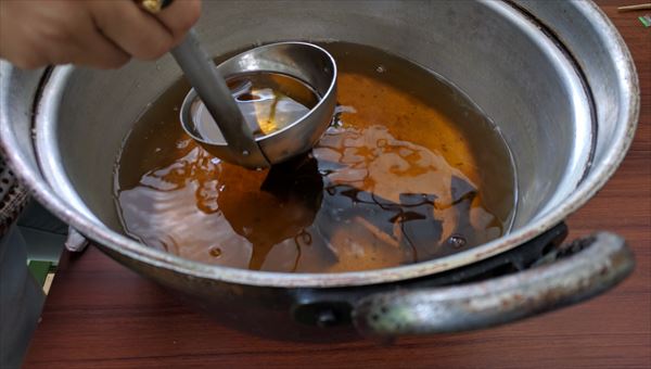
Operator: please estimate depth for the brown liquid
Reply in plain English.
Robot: The camera sees the brown liquid at a depth of 499 mm.
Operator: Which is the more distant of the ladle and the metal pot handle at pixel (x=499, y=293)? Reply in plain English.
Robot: Ranking the ladle and the metal pot handle at pixel (x=499, y=293) by depth, the farther comes out as the ladle.
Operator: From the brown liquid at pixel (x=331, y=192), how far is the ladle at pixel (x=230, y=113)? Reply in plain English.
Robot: From the brown liquid at pixel (x=331, y=192) to the ladle at pixel (x=230, y=113) it is 93 mm.
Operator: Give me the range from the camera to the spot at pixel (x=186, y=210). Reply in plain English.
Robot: From the viewpoint of this photo, the spot at pixel (x=186, y=210) is 495 mm away.
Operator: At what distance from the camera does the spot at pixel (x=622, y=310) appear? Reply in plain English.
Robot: Along the camera's viewing axis, the spot at pixel (x=622, y=310) is 470 mm out.
